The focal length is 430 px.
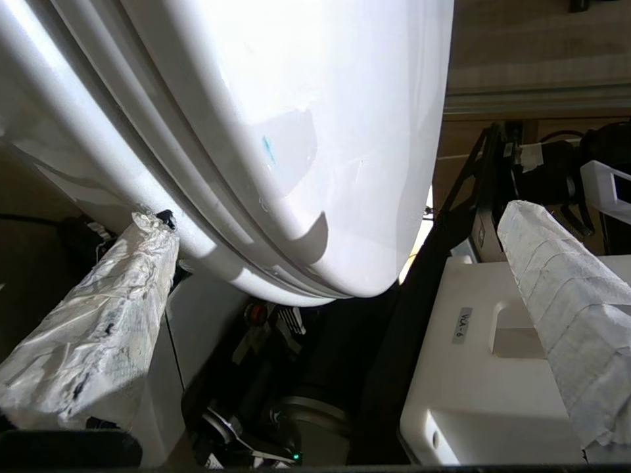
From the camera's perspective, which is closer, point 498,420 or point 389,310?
point 498,420

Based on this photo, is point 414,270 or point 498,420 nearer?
point 498,420

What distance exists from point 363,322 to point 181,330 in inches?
7.36

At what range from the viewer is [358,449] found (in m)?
0.326

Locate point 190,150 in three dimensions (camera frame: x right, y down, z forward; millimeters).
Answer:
(-36, -25, 122)

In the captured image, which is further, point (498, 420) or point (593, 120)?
point (593, 120)

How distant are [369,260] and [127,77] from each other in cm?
14.9

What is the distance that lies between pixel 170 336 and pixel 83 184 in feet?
0.897

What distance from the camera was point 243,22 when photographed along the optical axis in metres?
0.111

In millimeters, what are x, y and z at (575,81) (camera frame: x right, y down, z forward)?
(656, -393, 1093)

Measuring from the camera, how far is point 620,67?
1065 mm

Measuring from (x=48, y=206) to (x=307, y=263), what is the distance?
0.459m

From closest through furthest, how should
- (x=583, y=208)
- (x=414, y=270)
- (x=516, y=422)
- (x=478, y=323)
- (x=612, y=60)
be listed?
1. (x=516, y=422)
2. (x=478, y=323)
3. (x=414, y=270)
4. (x=583, y=208)
5. (x=612, y=60)

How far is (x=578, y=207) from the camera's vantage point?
58.3 cm

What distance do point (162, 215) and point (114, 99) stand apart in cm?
4.0

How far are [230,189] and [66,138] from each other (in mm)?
48

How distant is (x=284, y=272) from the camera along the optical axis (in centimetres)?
18.2

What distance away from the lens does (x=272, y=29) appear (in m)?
0.125

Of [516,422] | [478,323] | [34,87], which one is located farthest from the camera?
[478,323]

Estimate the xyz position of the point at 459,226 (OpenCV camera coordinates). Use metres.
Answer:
(0.159, -0.010, 0.479)

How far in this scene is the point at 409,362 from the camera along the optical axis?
355 mm

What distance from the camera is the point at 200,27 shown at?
0.321 ft

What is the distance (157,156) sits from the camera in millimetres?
126
